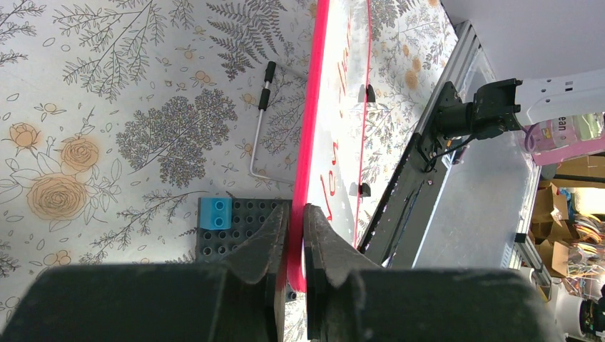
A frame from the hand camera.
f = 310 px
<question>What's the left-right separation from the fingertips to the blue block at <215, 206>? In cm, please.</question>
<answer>left by 9 centimetres</answer>
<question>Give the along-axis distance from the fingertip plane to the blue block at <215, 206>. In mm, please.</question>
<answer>87 millimetres</answer>
